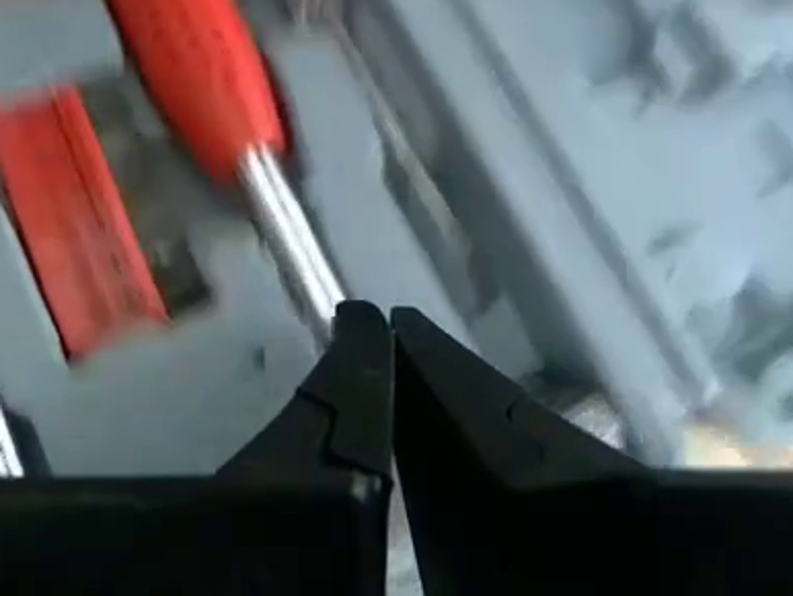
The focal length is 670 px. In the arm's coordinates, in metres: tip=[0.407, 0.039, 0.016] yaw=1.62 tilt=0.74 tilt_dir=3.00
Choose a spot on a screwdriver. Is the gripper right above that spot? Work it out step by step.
Screwdriver: pixel (288, 257)
Spot straight below the gripper: (377, 351)
Error right in the image ≈ -0.017 m
Error up in the image ≈ 0.015 m
Image right, in the arm's axes = (cos(yaw), sin(yaw)) = (cos(1.62), sin(1.62)) = (-0.049, 0.999)
Image up, in the arm's axes = (-sin(yaw), cos(yaw)) = (-0.999, -0.049)
Move = error right × image right + error up × image up = -0.017 × (-0.049, 0.999) + 0.015 × (-0.999, -0.049) = (-0.014, -0.018) m
Goal = tip + move = (0.407, 0.039) + (-0.014, -0.018) = (0.393, 0.021) m
Distance to move = √((-0.014)² + (-0.018)²) = 0.023 m
Lined up (within 0.02 m)? 0.023 ≥ 0.02, so no
